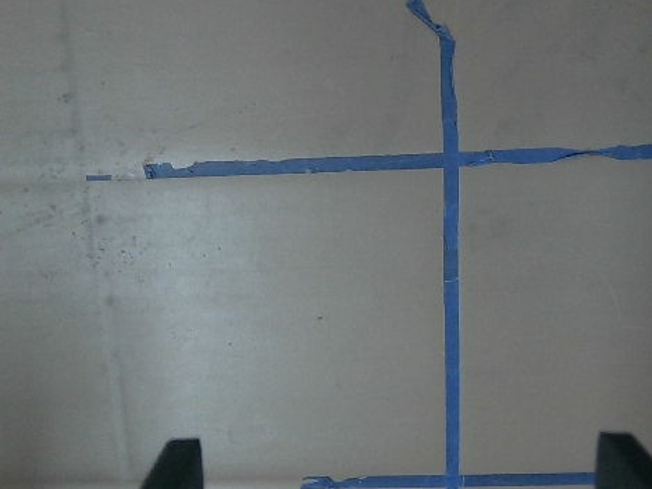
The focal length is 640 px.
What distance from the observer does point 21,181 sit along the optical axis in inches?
17.90

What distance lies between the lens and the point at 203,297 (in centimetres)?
46.6

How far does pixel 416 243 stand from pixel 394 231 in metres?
0.018

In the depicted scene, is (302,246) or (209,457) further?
(209,457)

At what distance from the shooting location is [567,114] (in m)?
0.415

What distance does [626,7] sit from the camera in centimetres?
39.6

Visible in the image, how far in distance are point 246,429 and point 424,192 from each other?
0.725 feet

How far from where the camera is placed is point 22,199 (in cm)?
45.8

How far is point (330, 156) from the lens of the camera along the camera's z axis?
434 mm

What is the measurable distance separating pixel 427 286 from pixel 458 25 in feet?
0.583

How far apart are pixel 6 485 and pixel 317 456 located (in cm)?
24.4

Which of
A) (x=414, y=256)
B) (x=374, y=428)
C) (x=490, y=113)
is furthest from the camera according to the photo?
(x=374, y=428)

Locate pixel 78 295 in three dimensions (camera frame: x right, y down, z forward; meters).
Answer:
(-0.178, 0.036, 0.472)

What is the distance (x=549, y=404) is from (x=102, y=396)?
32.9 centimetres

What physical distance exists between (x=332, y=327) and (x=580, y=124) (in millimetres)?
220

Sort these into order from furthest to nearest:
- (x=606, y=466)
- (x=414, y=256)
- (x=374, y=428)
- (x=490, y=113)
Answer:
(x=374, y=428) → (x=414, y=256) → (x=490, y=113) → (x=606, y=466)

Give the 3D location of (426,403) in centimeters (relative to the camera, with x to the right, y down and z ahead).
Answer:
(7.3, 11.6, 47.3)

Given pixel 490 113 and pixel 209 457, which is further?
pixel 209 457

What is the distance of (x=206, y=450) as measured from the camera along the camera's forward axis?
49.6 centimetres

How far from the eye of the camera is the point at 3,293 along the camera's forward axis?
0.477 metres

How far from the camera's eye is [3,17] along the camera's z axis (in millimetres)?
428

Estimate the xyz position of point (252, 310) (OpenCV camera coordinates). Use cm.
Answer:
(-5.3, 4.7, 46.5)

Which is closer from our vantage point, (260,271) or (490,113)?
(490,113)
